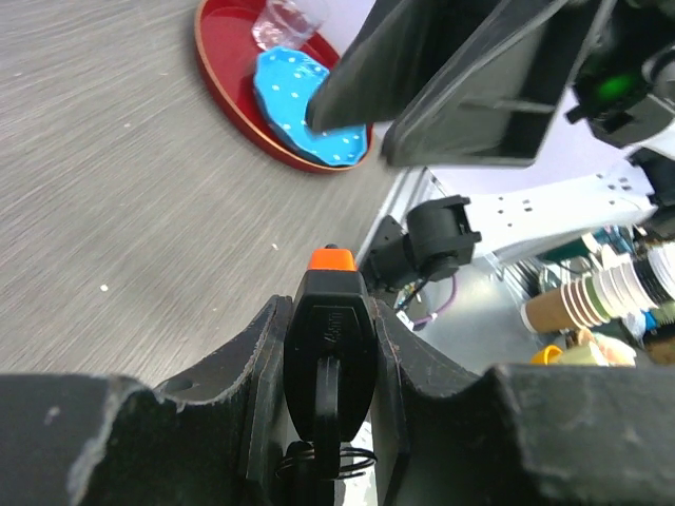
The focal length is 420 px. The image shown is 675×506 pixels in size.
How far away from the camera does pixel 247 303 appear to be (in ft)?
1.379

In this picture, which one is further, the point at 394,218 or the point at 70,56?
the point at 394,218

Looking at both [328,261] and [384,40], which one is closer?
[328,261]

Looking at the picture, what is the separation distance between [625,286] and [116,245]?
0.744 m

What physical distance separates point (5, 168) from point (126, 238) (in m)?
0.101

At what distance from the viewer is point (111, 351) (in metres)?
0.321

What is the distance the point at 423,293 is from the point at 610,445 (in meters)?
0.608

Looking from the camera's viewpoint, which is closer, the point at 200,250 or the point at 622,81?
the point at 622,81

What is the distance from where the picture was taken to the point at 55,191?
34.0cm

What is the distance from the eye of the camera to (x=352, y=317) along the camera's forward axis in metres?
0.105

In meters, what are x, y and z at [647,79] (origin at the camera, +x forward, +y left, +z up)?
(0.236, -0.178, 0.101)

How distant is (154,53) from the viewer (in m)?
0.469

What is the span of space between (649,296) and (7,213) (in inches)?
32.87

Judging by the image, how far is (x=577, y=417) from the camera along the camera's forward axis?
0.033 meters

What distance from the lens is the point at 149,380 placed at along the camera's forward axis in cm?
33.0

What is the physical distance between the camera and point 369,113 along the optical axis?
0.582 ft

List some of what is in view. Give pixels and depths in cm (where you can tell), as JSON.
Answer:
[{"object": "orange cap", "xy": [332, 259], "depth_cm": 12.2}, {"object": "thin wire ring", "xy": [361, 453]}]

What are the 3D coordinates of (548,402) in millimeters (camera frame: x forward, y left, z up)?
(33, -17, -12)
